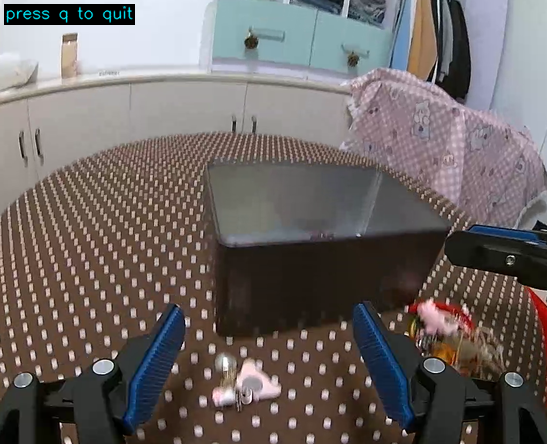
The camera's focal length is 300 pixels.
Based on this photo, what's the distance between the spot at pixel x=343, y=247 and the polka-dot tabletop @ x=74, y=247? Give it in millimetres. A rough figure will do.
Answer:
197 mm
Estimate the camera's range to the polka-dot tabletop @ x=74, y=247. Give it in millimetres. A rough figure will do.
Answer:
196 mm
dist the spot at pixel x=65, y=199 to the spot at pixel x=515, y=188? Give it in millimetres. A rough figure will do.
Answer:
1273 mm
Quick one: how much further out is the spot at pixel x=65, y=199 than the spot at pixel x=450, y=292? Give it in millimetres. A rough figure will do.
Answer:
42 mm
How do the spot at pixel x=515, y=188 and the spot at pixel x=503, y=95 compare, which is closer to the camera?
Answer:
the spot at pixel x=515, y=188
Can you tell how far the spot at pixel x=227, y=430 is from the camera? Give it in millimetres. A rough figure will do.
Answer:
109 mm
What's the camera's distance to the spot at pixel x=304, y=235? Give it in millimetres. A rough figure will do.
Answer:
132 mm
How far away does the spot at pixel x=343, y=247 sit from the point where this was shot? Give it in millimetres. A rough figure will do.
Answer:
139 mm
